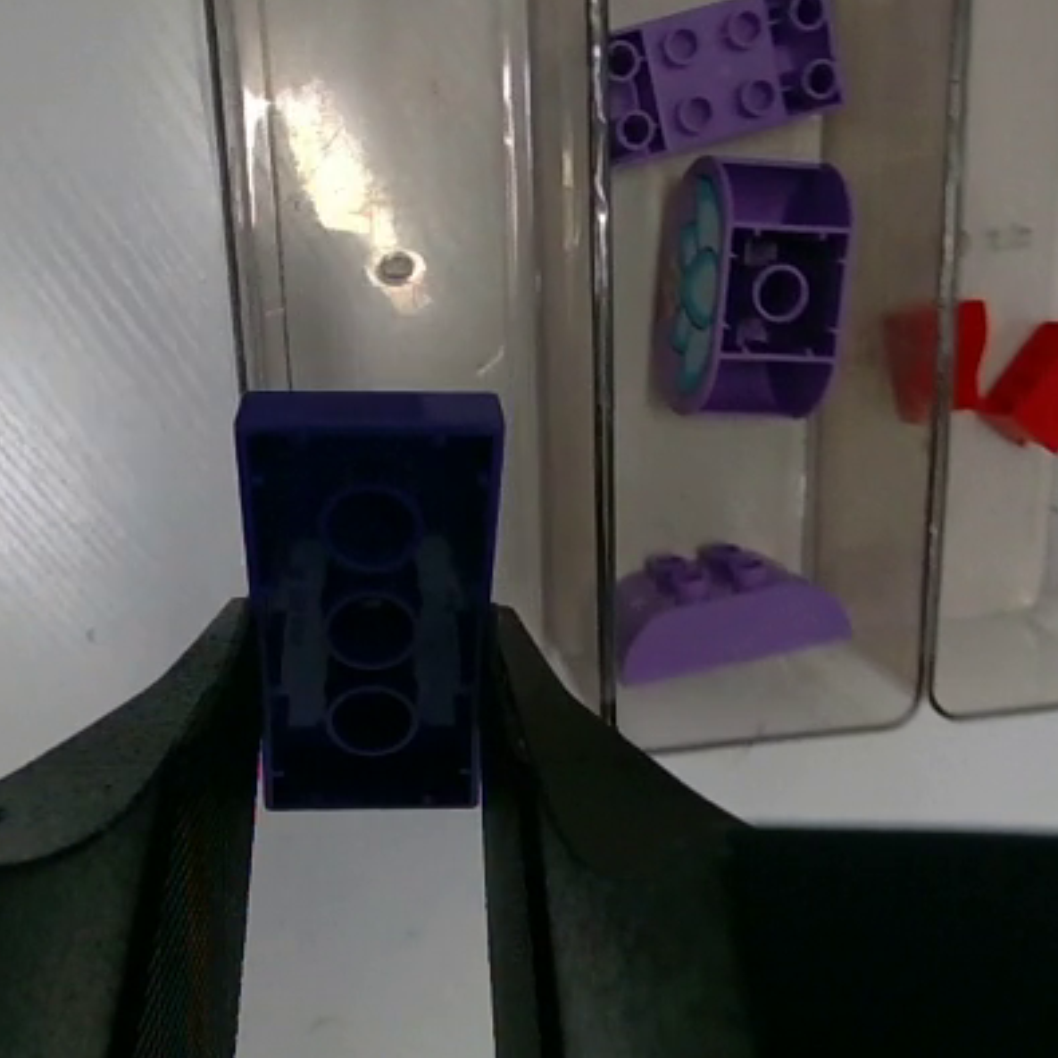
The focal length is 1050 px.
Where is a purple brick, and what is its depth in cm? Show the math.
Position in the image: (735, 68)
Edge pixels: (702, 9), (734, 136)
Span in the image = sqrt((734 - 702)^2 + (136 - 9)^2) = 131 px
True span: about 3.1 cm
Depth = focal length * true span / span in the image = 1050 * 3.1 / 131 = 24.8 cm
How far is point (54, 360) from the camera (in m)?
0.27
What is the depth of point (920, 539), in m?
0.25
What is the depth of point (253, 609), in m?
0.13
